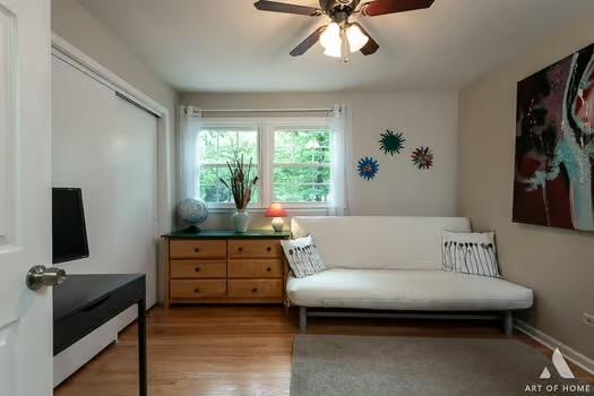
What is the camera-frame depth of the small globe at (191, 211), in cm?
354.5
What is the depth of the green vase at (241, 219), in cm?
348.8
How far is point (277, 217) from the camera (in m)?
3.607
